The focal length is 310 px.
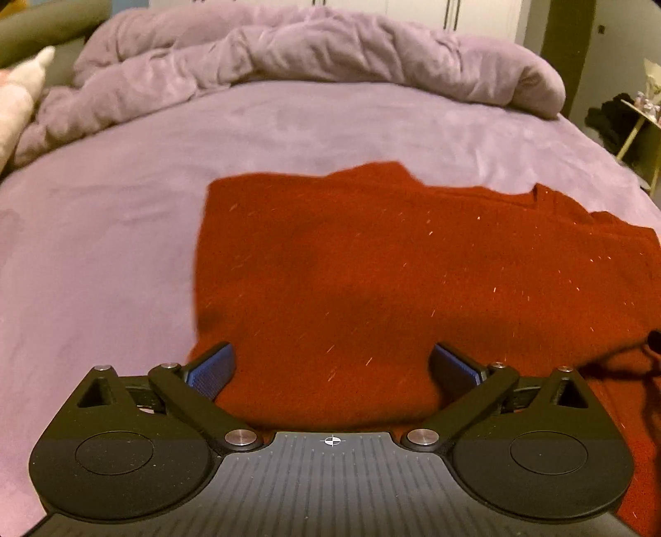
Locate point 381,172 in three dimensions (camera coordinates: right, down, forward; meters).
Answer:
(0.044, -0.091, 0.264)

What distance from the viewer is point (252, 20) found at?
0.655 m

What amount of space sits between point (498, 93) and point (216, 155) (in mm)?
658

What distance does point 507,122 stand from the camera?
0.515 meters

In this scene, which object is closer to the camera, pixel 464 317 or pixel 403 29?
pixel 464 317

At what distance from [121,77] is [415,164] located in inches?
23.12

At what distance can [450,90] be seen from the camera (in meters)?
0.586

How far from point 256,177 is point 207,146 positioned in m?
0.191

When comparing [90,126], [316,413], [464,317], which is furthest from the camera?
[90,126]

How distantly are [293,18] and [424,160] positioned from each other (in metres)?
0.741

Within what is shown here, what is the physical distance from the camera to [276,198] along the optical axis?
0.692ft

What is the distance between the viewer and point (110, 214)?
25.2cm

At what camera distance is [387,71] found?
60.0cm

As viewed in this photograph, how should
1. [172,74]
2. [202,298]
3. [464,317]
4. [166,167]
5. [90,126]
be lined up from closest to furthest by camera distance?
[464,317], [202,298], [166,167], [90,126], [172,74]

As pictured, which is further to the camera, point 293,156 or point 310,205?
point 293,156

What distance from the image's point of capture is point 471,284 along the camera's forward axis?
164mm

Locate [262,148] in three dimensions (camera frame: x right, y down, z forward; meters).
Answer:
(-0.083, -0.150, 0.347)

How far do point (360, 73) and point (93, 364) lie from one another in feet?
2.390

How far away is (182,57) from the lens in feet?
1.683

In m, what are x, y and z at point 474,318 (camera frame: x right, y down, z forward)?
(0.074, 0.023, 0.147)

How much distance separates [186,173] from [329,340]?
26.7 centimetres

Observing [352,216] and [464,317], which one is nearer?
[464,317]

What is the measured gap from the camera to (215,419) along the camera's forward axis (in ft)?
0.220
